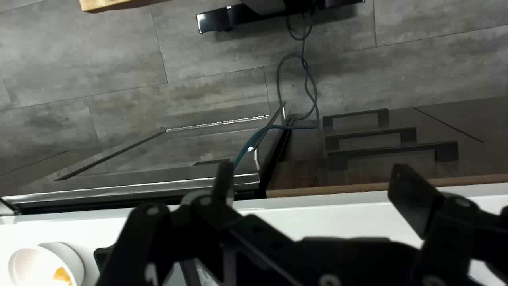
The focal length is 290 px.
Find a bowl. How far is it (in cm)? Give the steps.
Location: (36, 261)
Edge pixels: (8, 263), (82, 263)
Size in pixels = 82 - 8 = 74 px
Physical size ~ 14.3 cm
Distance = focal length * physical size / size in pixels = 290 * 14.3 / 74 = 56.0 cm
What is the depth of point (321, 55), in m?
1.18
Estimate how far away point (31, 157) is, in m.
1.64
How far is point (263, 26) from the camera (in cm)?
119.9
